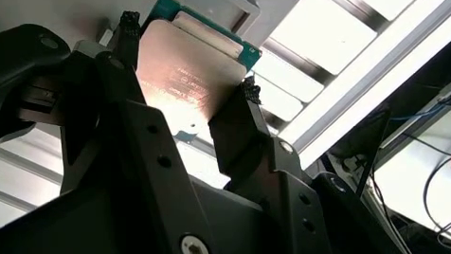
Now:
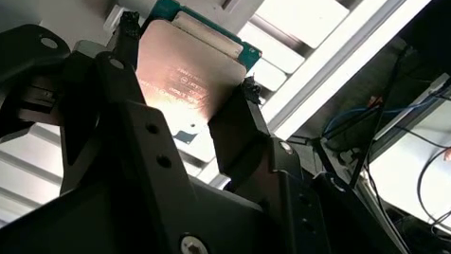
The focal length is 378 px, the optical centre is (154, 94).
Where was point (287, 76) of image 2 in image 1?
[304, 105]
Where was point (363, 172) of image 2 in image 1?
[368, 181]
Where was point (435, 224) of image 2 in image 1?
[441, 232]
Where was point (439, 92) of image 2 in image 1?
[448, 99]
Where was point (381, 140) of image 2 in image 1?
[387, 148]
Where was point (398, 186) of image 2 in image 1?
[404, 194]
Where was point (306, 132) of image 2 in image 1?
hidden
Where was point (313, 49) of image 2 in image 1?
[333, 76]
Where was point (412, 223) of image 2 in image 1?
[417, 230]
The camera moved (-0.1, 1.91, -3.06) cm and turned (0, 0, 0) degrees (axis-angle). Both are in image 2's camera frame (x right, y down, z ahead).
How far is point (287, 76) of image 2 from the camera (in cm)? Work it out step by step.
Match in image 1: (304, 105)
Lens distortion: small
Corrected for the turn = (304, 105) rotated by (0, 0, 0) degrees = (304, 105)
Disparity in y = 105 − 76 = 29 px
Pixels from centre = 105 − 94 = 11 px
Depth = (focal length × move down − pixels from centre × move ahead) / disparity = (378 × 1.91 − 11 × (-3.06)) / 29 = (721.98 − (-33.66)) / 29 = 755.64 / 29 = 26.1 cm
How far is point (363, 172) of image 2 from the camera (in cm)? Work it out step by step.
Match in image 1: (368, 181)
Lens distortion: small
Corrected for the turn = (368, 181) rotated by (0, 0, 0) degrees = (368, 181)
Disparity in y = 181 − 172 = 9 px, too small to triangulate
Depth ≈ 123.4 cm
